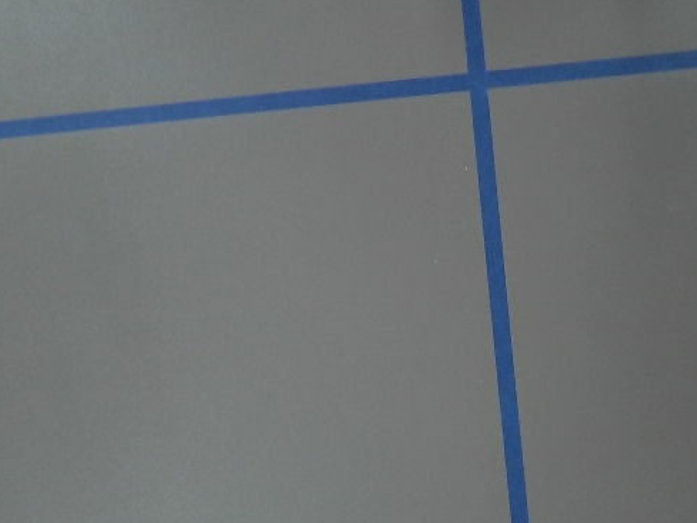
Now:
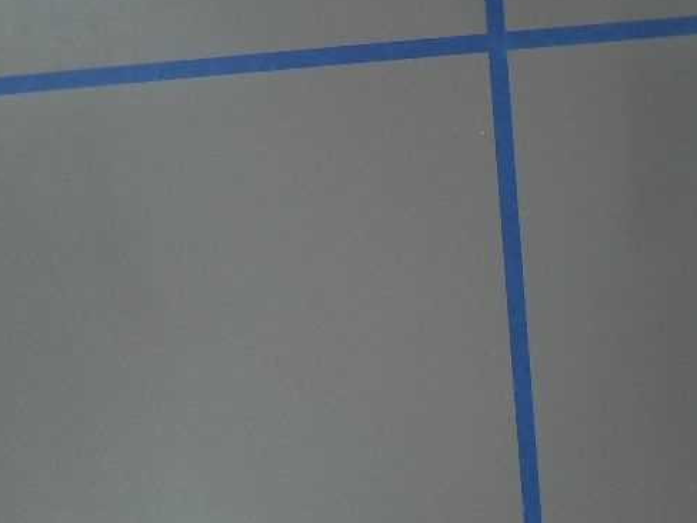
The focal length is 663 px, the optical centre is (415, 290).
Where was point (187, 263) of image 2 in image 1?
[180, 300]
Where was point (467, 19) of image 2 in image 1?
[448, 60]
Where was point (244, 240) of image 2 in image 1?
[236, 277]
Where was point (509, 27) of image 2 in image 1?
[489, 67]
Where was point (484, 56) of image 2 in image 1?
[466, 95]
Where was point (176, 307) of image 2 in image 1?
[169, 343]
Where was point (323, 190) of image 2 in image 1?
[311, 227]
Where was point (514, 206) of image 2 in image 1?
[498, 239]
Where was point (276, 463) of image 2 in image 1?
[269, 495]
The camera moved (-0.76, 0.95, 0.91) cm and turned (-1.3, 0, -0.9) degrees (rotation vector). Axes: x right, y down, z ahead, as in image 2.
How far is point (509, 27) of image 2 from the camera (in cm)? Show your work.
Same point in image 1: (489, 67)
Lens distortion: small
Without the rotation = (489, 67) rotated by (1.3, 0, 0.9) degrees = (493, 51)
Shift in y = 51 - 27 = 24 px
Pixels from centre = 51 - 290 = -239 px
Depth = (focal length * move down - pixels from centre * move ahead) / shift = (663 * 0.95 - (-239) * 0.91) / 24 = (629.85 - (-217.49)) / 24 = 847.34 / 24 = 35.3 cm
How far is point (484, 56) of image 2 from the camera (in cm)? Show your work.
Same point in image 1: (466, 95)
Lens distortion: small
Without the rotation = (466, 95) rotated by (1.3, 0, 0.9) degrees = (470, 79)
Shift in y = 79 - 56 = 23 px
Pixels from centre = 79 - 290 = -211 px
Depth = (focal length * move down - pixels from centre * move ahead) / shift = (663 * 0.95 - (-211) * 0.91) / 23 = (629.85 - (-192.01)) / 23 = 821.86 / 23 = 35.7 cm
